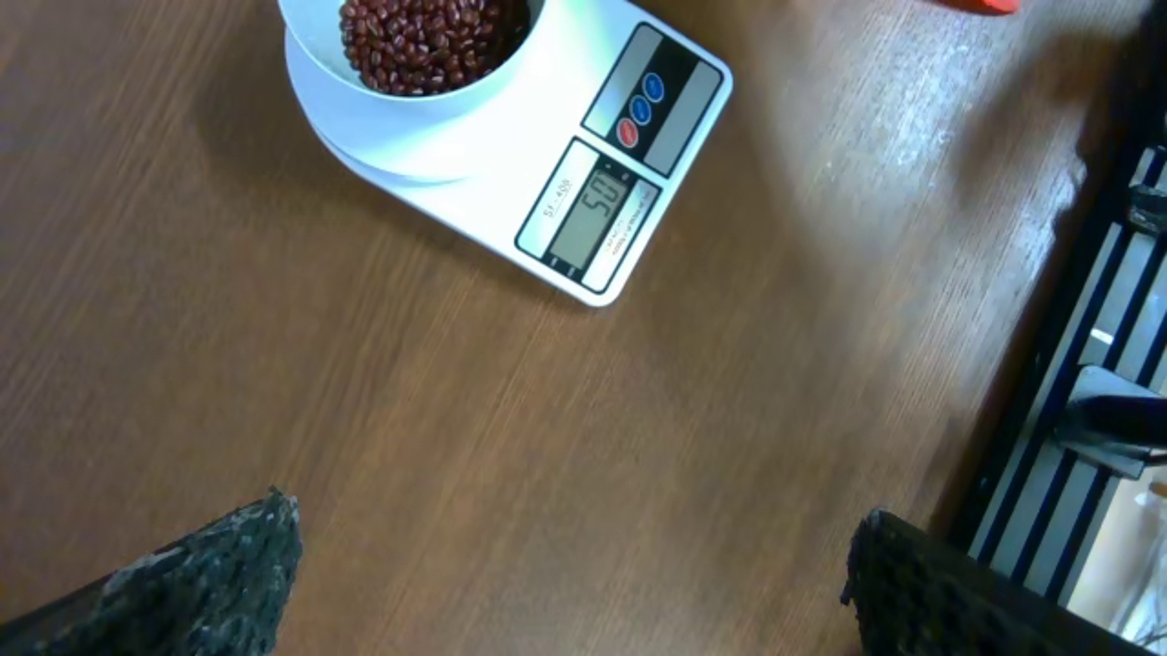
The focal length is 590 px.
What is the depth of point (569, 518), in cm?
32.6
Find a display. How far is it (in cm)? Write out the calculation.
Location: (602, 197)
Edges: (565, 262), (613, 178)
Apparent size = √((613 - 565)² + (262 - 178)²) = 97 px
Physical size ≈ 5.2 cm
Distance from the camera = focal length · physical size / apparent size = 590 · 5.2 / 97 = 31.6 cm
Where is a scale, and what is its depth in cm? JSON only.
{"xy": [549, 172], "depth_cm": 31.3}
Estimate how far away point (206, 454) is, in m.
0.325
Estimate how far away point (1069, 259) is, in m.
0.340
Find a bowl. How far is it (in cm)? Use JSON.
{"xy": [321, 39], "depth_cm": 27.2}
